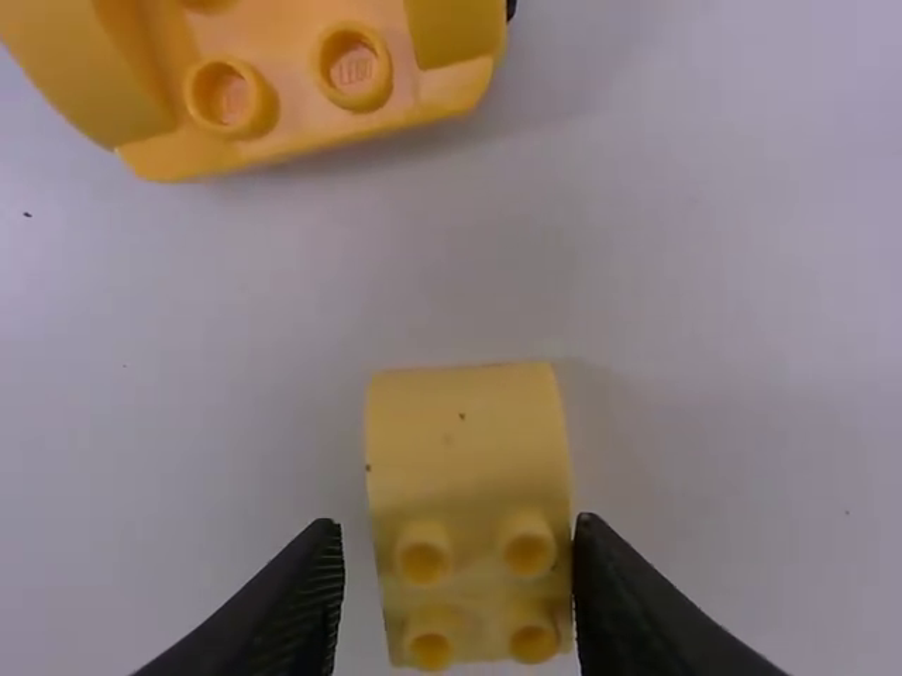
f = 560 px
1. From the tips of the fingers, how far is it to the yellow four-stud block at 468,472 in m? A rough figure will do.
Roughly 0.02 m.
